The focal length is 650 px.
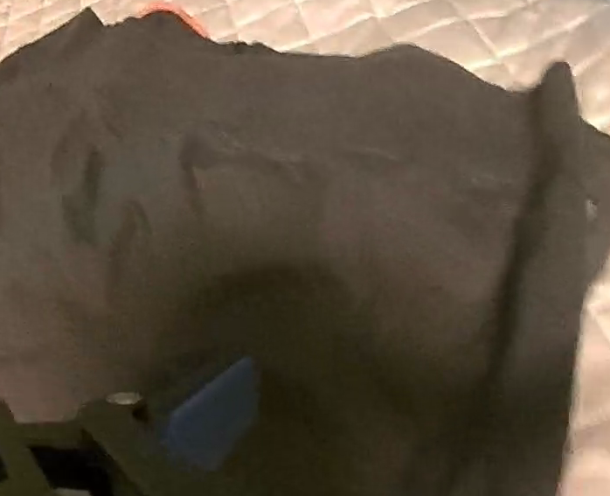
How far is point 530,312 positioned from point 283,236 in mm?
98

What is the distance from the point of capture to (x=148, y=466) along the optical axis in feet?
0.248

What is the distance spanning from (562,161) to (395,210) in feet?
0.236

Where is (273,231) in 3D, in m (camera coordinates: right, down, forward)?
(-0.013, -0.006, 0.258)

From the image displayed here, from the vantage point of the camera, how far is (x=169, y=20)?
40.4cm

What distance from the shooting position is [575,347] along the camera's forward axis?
203 mm

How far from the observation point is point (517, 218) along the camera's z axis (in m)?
0.243

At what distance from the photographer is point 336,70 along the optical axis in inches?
12.44

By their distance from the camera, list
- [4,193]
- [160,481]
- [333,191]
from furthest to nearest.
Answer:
[4,193] > [333,191] > [160,481]

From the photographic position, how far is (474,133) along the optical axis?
0.273m

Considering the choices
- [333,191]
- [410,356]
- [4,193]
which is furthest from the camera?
[4,193]

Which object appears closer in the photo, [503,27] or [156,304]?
[156,304]

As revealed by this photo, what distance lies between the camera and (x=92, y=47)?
40.1 centimetres

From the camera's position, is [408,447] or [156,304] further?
[156,304]

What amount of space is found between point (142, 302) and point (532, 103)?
19.4 cm

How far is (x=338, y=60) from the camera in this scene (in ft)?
1.066

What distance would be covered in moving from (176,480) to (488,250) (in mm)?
184

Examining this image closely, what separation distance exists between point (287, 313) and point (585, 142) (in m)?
0.145

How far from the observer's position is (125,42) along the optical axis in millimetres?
389

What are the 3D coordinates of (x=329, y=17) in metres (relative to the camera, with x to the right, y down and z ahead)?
(0.012, -0.147, 0.402)

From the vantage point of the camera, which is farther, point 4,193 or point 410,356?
point 4,193

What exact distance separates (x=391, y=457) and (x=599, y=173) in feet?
0.480

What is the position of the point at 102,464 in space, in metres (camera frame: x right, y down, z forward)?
(-0.029, 0.029, 0.083)
